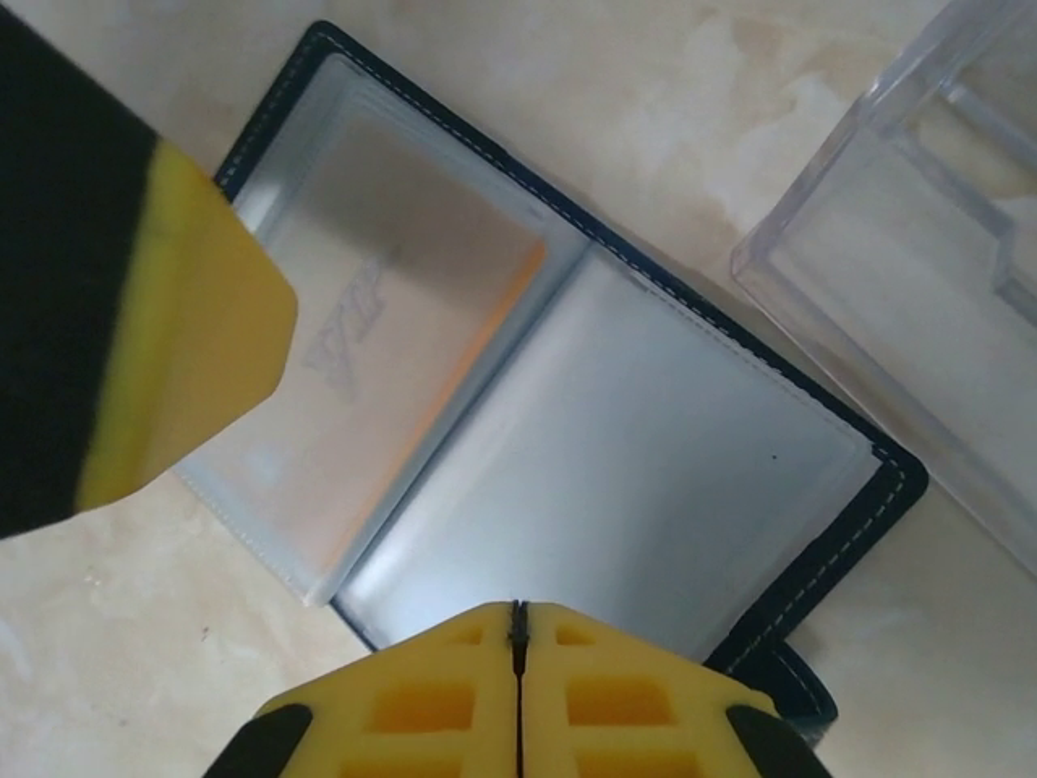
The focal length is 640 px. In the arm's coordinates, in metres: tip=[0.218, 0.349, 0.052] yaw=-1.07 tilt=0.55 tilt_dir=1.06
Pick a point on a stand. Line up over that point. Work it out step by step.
Stand: pixel (924, 243)
Where the gripper would land: (567, 585)
Offset right in the picture ≈ 0.063 m
Offset up in the picture ≈ 0.063 m
Picture right, in the arm's axes = (cos(yaw), sin(yaw)) = (cos(-1.07), sin(-1.07)) = (0.480, -0.877)
Picture up, in the arm's axes = (-sin(yaw), cos(yaw)) = (0.877, 0.480)
Move = offset right · picture right + offset up · picture up = 0.063 · (0.480, -0.877) + 0.063 · (0.877, 0.480) = (0.085, -0.025) m
New position = tip + move = (0.218, 0.349) + (0.085, -0.025) = (0.303, 0.324) m
Distance to move = √(0.085² + (-0.025)²) = 0.089 m
Already lined up (within 0.02 m)? 0.089 ≥ 0.02, so no
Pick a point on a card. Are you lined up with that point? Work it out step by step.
Card: pixel (389, 308)
Where the gripper would land: (567, 585)
Offset right in the picture ≈ -0.038 m
Offset up in the picture ≈ 0.054 m
Picture right, in the arm's axes = (cos(yaw), sin(yaw)) = (cos(-1.07), sin(-1.07)) = (0.480, -0.877)
Picture up, in the arm's axes = (-sin(yaw), cos(yaw)) = (0.877, 0.480)
Move = offset right · picture right + offset up · picture up = -0.038 · (0.480, -0.877) + 0.054 · (0.877, 0.480) = (0.029, 0.059) m
New position = tip + move = (0.218, 0.349) + (0.029, 0.059) = (0.247, 0.408) m
Distance to move = √(0.029² + 0.059²) = 0.066 m
Lined up (within 0.02 m)? 0.066 ≥ 0.02, so no
